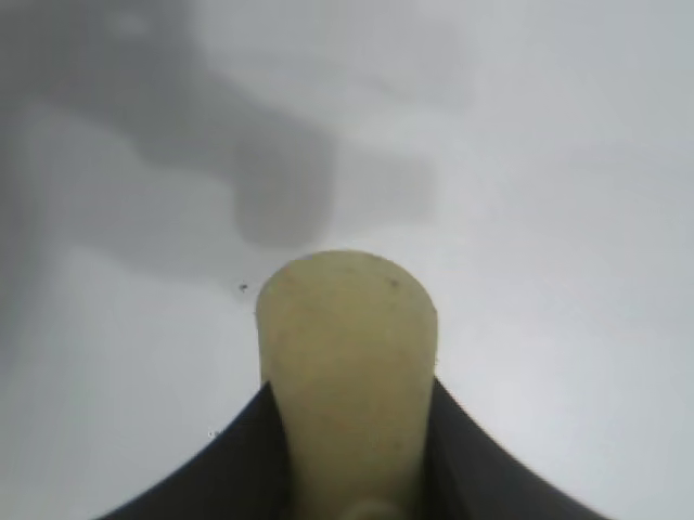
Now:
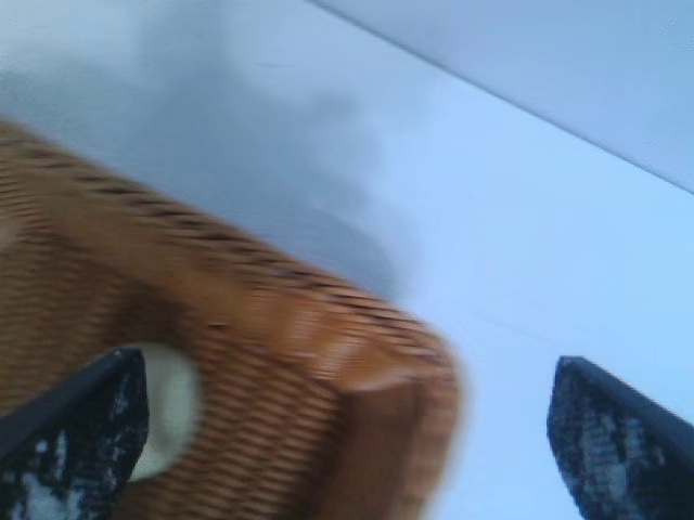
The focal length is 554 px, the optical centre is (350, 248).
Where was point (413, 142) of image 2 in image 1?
out of view
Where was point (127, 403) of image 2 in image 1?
on the gripper
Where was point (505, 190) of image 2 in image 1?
out of view
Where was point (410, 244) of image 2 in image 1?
out of view
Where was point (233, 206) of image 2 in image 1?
out of view
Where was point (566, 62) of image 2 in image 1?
out of view
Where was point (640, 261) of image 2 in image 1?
out of view
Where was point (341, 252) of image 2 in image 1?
out of view
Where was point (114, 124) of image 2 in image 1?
out of view
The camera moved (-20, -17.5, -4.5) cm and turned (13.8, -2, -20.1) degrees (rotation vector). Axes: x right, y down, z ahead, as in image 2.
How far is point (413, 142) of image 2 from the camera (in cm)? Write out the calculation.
Match in image 1: out of view, so can't triangulate
Estimated depth ~ 30.1 cm
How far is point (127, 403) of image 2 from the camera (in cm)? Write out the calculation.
Match in image 1: it moves with the camera, so can't triangulate
Estimated depth ~ 11.0 cm
